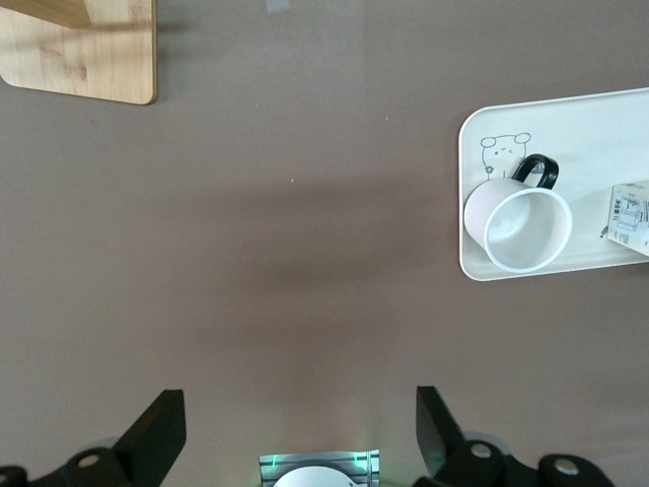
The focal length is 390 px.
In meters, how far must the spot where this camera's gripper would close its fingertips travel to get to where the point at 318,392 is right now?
0.45

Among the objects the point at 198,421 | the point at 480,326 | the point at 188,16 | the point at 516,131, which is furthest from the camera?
the point at 198,421

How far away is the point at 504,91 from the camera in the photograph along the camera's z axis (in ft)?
1.46

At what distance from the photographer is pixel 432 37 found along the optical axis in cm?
42.5

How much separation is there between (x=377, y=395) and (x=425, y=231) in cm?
26.3

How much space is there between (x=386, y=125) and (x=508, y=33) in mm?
161

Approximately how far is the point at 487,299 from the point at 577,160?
20.7 cm

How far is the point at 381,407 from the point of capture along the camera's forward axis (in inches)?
23.61

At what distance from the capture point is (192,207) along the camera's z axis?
1.597ft

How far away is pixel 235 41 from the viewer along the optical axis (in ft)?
1.39

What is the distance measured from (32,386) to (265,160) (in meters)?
0.49

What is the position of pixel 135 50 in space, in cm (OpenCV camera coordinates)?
(-20.7, -21.3, 41.9)

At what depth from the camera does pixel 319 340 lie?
1.824 ft

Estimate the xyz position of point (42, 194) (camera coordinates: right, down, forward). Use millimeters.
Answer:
(-351, -66, 478)

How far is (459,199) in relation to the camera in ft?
1.58

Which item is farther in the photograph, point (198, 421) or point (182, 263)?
point (198, 421)

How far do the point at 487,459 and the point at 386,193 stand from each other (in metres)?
0.41

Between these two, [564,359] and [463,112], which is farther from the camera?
[564,359]

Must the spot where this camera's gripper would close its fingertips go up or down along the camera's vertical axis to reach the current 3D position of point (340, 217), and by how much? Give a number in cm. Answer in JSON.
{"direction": "up", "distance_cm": 10.0}

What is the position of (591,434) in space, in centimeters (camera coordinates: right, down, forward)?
(42.6, 30.2, 62.8)

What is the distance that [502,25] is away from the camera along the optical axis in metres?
0.42

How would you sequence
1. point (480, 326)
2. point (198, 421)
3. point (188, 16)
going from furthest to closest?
1. point (198, 421)
2. point (480, 326)
3. point (188, 16)

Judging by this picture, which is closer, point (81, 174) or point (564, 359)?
point (81, 174)

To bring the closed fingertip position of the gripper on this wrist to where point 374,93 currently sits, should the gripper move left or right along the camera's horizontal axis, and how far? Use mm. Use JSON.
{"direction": "right", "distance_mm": 64}

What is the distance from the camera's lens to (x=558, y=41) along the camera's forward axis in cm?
42.8

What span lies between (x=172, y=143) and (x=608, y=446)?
31.64 inches

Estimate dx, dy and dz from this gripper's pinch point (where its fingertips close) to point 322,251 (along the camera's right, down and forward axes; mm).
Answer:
(4, -58, 345)
